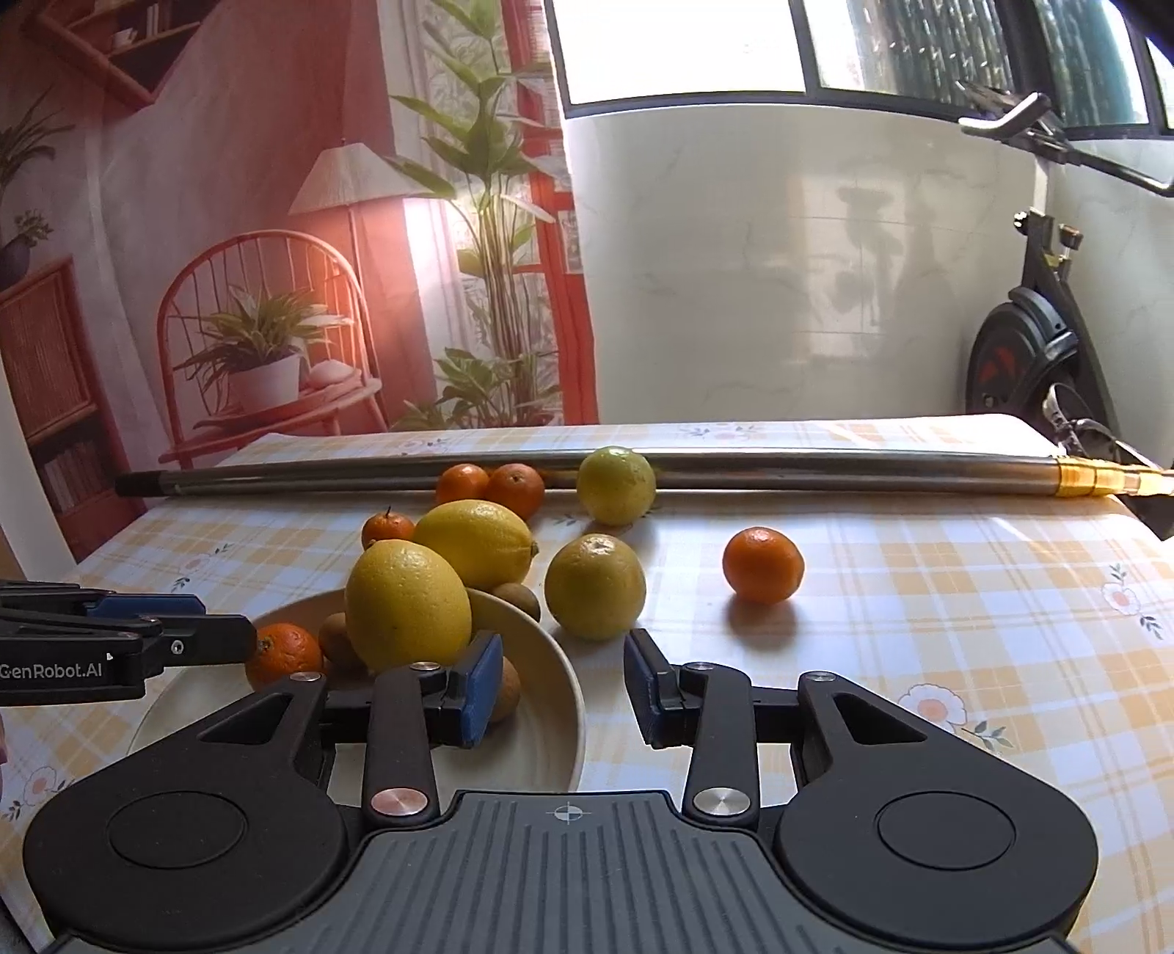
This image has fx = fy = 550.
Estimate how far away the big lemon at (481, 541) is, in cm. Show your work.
Real size ≈ 5.6 cm
Edge pixels: (439, 505), (523, 577)
Size in pixels = √((523 - 439)² + (577 - 505)²) = 111 px
Distance = focal length × real size / size in pixels = 550 × 5.6 / 111 = 27.7 cm
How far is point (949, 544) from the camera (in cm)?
26.3
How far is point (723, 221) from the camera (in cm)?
119.4
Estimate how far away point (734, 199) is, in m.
1.158
